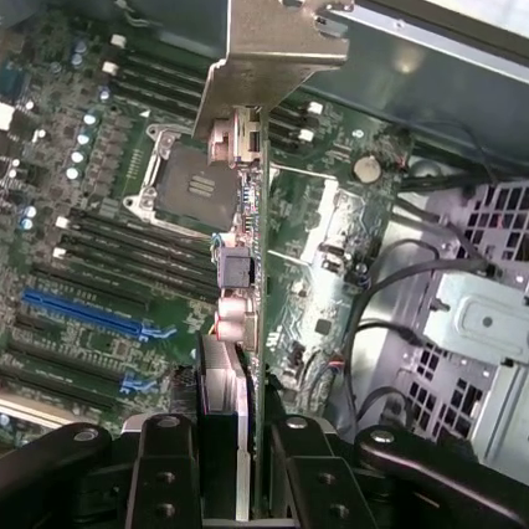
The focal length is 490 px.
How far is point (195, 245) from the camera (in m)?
0.36
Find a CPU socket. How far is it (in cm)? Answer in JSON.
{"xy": [183, 186], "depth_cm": 36.2}
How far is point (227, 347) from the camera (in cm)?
14.8
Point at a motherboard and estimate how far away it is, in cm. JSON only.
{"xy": [103, 215], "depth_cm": 36.2}
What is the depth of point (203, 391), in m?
0.13
